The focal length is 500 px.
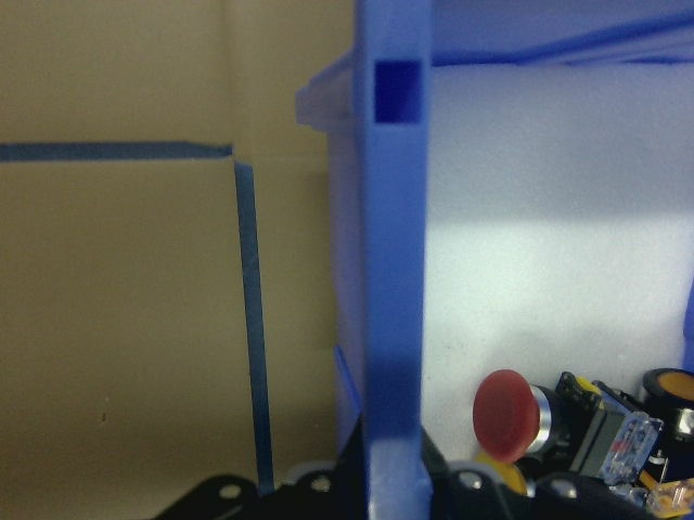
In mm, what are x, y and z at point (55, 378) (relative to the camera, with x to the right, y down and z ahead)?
(-175, 71, 297)

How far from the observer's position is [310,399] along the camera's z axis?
12.50 inches

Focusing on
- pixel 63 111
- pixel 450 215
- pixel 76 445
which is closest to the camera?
pixel 450 215

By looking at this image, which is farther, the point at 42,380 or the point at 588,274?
the point at 42,380

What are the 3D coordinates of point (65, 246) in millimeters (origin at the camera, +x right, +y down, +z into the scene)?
(-159, -7, 279)

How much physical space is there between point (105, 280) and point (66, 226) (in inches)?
1.40

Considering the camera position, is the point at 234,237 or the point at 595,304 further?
the point at 234,237

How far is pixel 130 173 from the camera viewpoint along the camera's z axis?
274mm

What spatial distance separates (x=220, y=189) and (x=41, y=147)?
3.74 inches

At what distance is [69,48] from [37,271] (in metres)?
0.122

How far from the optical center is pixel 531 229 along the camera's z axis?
9.07 inches

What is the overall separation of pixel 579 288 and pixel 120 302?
0.249 meters

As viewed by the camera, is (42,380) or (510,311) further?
(42,380)

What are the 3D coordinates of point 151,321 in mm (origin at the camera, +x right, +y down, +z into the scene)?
(-118, 36, 295)

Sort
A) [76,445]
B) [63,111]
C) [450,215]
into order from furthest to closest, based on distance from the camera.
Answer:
1. [76,445]
2. [63,111]
3. [450,215]

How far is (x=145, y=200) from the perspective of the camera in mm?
278

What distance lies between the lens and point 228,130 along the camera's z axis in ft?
0.901

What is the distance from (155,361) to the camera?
0.987 feet

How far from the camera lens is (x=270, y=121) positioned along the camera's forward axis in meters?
0.276

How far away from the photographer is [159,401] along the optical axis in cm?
30.7

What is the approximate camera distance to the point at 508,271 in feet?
0.767

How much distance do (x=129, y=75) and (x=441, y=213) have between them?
0.588 feet

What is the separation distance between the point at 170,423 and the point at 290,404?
7.4cm
